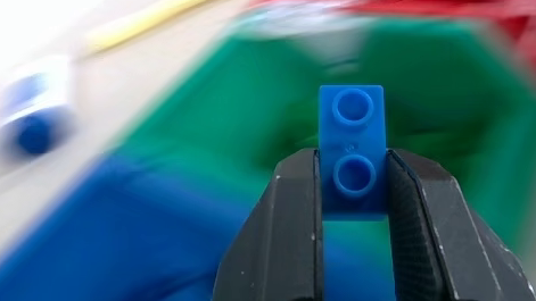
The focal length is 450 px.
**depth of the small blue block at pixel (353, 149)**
Around 96 millimetres

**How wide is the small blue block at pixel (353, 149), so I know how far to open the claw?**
Around 14 millimetres

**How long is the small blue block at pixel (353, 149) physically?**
Around 29 millimetres

